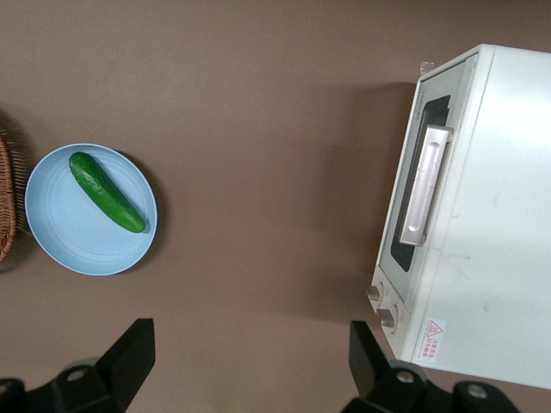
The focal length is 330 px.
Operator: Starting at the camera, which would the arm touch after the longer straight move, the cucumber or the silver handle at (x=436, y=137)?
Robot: the cucumber
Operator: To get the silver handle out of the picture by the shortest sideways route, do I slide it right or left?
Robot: right
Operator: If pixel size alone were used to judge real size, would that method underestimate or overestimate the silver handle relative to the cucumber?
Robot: overestimate
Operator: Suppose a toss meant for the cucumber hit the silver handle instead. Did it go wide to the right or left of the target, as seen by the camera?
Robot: right
